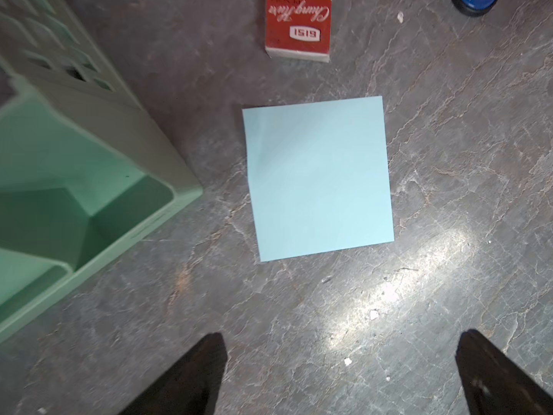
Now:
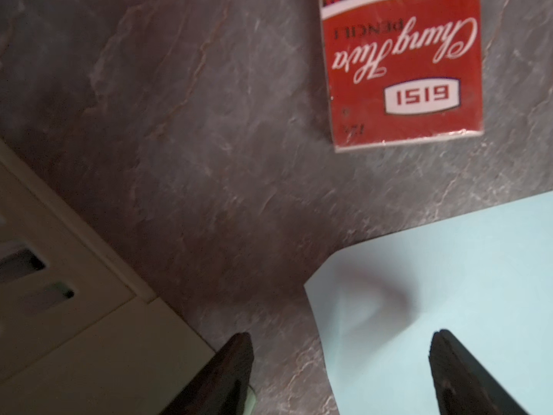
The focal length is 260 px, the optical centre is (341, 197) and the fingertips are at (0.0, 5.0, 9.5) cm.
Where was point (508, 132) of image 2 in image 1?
[347, 66]
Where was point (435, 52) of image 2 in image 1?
[312, 16]
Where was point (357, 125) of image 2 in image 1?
[276, 39]
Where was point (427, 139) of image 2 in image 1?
[306, 53]
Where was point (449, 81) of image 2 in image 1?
[316, 30]
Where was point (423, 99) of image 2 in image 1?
[305, 34]
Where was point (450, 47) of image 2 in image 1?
[318, 16]
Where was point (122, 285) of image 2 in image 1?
[134, 102]
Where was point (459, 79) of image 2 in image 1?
[320, 30]
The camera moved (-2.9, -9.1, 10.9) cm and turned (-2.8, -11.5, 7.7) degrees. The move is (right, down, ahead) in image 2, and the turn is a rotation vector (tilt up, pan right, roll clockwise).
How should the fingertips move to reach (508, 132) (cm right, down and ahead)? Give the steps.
In image 1: (347, 66)
Lens distortion: small
Without the rotation = (347, 66) rotated by (2.8, 11.5, -7.7) degrees = (381, 44)
Shift in x = 381 - 508 = -127 px
Pixels from centre = 381 - 341 = 40 px
Depth = (focal length * move right - pixels from centre * move ahead) / shift = (260 * (-2.9) - 40 * 10.9) / (-127) = (-754 - 436) / (-127) = -1190 / (-127) = 9.4 cm
Right of the camera: about 6.1 cm
Down from the camera: about -2.2 cm
From the fingertips = (right, down, depth) - fingertips = (6.1, -2.2, 9.4) - (0.0, 5.0, 9.5) = (6.1, -7.2, -0.1) cm
Between the fingers? no
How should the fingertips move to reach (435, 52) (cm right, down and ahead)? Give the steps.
In image 1: (312, 16)
Lens distortion: small
Without the rotation = (312, 16) rotated by (2.8, 11.5, -7.7) degrees = (339, 1)
Shift in x = 339 - 435 = -96 px
Pixels from centre = 339 - 341 = -2 px
Depth = (focal length * move right - pixels from centre * move ahead) / shift = (260 * (-2.9) - (-2) * 10.9) / (-96) = (-754 - (-21.8)) / (-96) = -732.2 / (-96) = 7.6 cm
Right of the camera: about 2.8 cm
Down from the camera: about -4.0 cm
From the fingertips = (right, down, depth) - fingertips = (2.8, -4.0, 7.6) - (0.0, 5.0, 9.5) = (2.8, -9.0, -1.9) cm
Between the fingers? no
